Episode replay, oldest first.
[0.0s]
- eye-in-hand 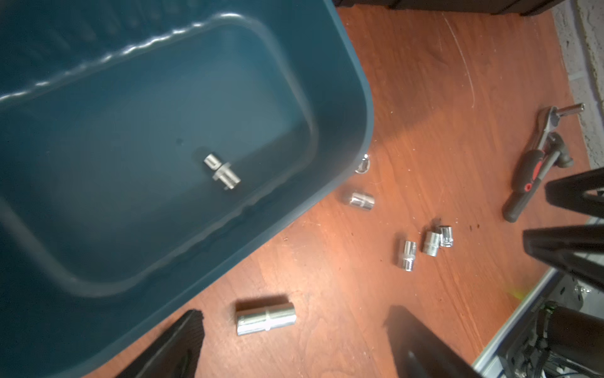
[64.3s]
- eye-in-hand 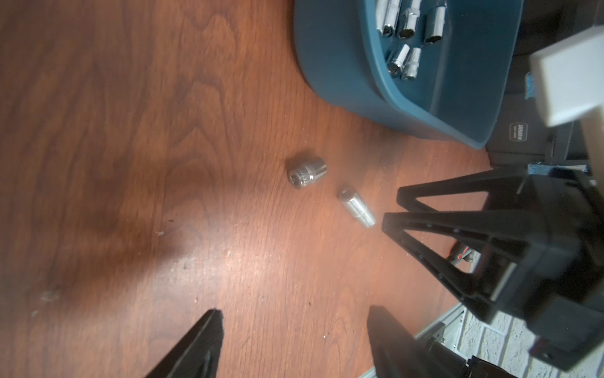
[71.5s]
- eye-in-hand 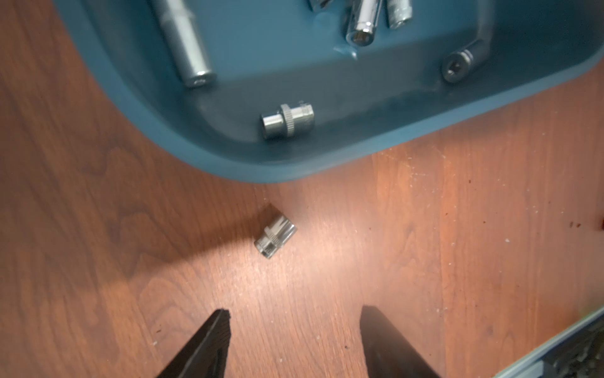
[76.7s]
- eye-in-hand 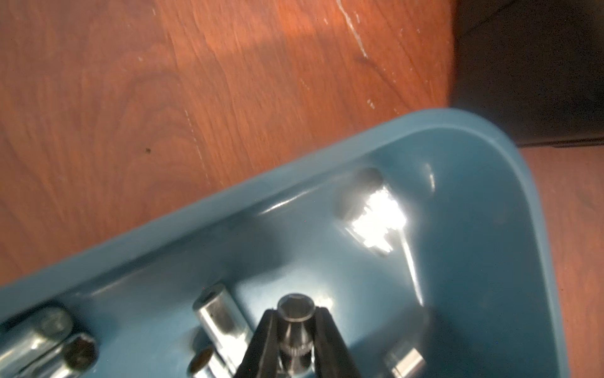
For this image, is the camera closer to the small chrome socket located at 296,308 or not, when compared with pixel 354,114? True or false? True
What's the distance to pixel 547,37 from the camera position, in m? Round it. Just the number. 0.09
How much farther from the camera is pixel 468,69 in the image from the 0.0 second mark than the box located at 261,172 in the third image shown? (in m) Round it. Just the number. 0.21
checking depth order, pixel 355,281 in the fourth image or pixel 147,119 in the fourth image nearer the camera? pixel 147,119 in the fourth image
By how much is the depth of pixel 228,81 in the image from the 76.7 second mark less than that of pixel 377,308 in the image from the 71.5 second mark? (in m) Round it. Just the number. 0.07
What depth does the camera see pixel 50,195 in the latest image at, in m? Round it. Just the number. 0.09
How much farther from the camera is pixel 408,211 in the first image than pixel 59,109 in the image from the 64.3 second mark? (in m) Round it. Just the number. 0.16
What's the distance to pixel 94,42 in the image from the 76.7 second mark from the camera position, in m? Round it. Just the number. 0.10
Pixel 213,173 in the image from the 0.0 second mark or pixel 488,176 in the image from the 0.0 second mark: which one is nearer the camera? pixel 213,173 in the image from the 0.0 second mark
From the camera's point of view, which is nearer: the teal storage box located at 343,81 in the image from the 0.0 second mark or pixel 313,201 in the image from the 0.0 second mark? pixel 313,201 in the image from the 0.0 second mark
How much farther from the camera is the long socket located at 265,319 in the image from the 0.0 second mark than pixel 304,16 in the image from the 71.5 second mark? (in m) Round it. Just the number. 0.05
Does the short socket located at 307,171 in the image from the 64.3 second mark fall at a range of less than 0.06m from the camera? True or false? False
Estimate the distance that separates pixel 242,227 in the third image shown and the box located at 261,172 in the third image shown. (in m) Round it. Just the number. 0.08
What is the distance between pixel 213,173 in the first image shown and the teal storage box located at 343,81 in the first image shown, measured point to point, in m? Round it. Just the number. 0.12
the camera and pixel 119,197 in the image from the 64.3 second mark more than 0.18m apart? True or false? False
